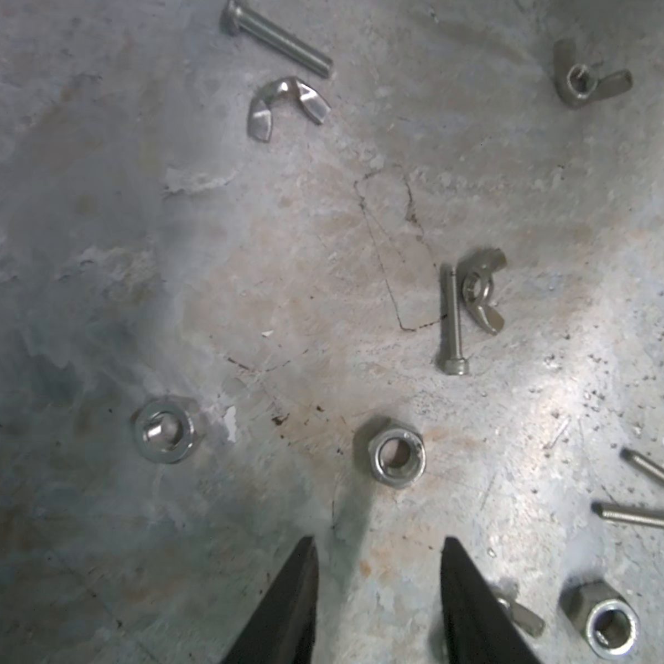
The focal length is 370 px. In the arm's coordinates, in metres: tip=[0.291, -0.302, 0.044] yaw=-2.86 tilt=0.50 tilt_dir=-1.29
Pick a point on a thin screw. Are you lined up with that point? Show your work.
Thin screw: pixel (452, 318)
Going straight down, the gripper lands at: (381, 488)
Error right in the image ≈ 0.026 m
Error up in the image ≈ 0.057 m
Image right, in the arm's axes = (cos(yaw), sin(yaw)) = (cos(-2.86), sin(-2.86)) = (-0.961, -0.278)
Image up, in the arm's axes = (-sin(yaw), cos(yaw)) = (0.278, -0.961)
Move = error right * image right + error up * image up = 0.026 * (-0.961, -0.278) + 0.057 * (0.278, -0.961) = (-0.009, -0.062) m
New position = tip + move = (0.291, -0.302) + (-0.009, -0.062) = (0.282, -0.364) m
Length of the move = sqrt((-0.009)^2 + (-0.062)^2) = 0.063 m
Lined up (within 0.02 m)? 0.063 >= 0.02, so no
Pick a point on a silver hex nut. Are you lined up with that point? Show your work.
Silver hex nut: pixel (396, 453)
Going straight down, the gripper lands at: (381, 488)
Error right in the image ≈ 0.006 m
Error up in the image ≈ 0.012 m
Image right, in the arm's axes = (cos(yaw), sin(yaw)) = (cos(-2.86), sin(-2.86)) = (-0.961, -0.278)
Image up, in the arm's axes = (-sin(yaw), cos(yaw)) = (0.278, -0.961)
Move = error right * image right + error up * image up = 0.006 * (-0.961, -0.278) + 0.012 * (0.278, -0.961) = (-0.002, -0.013) m
New position = tip + move = (0.291, -0.302) + (-0.002, -0.013) = (0.289, -0.315) m
Length of the move = sqrt((-0.002)^2 + (-0.013)^2) = 0.013 m
Lined up (within 0.02 m)? 0.013 < 0.02, so yes
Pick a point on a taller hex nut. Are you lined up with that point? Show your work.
Taller hex nut: pixel (605, 624)
Going straight down, the gripper lands at: (381, 488)
Error right in the image ≈ 0.080 m
Error up in the image ≈ -0.044 m
Image right, in the arm's axes = (cos(yaw), sin(yaw)) = (cos(-2.86), sin(-2.86)) = (-0.961, -0.278)
Image up, in the arm's axes = (-sin(yaw), cos(yaw)) = (0.278, -0.961)
Move = error right * image right + error up * image up = 0.080 * (-0.961, -0.278) + (-0.044) * (0.278, -0.961) = (-0.089, 0.020) m
New position = tip + move = (0.291, -0.302) + (-0.089, 0.020) = (0.202, -0.282) m
Length of the move = sqrt((-0.089)^2 + 0.020^2) = 0.091 m
Lined up (within 0.02 m)? 0.091 >= 0.02, so no
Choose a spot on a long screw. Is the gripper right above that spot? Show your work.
Long screw: pixel (276, 41)
Going straight down, the gripper lands at: (381, 488)
Error right in the image ≈ -0.036 m
Error up in the image ≈ 0.146 m
Image right, in the arm's axes = (cos(yaw), sin(yaw)) = (cos(-2.86), sin(-2.86)) = (-0.961, -0.278)
Image up, in the arm's axes = (-sin(yaw), cos(yaw)) = (0.278, -0.961)
Move = error right * image right + error up * image up = -0.036 * (-0.961, -0.278) + 0.146 * (0.278, -0.961) = (0.075, -0.130) m
New position = tip + move = (0.291, -0.302) + (0.075, -0.130) = (0.366, -0.432) m
Length of the move = sqrt(0.075^2 + (-0.130)^2) = 0.150 m
Lined up (within 0.02 m)? 0.150 >= 0.02, so no
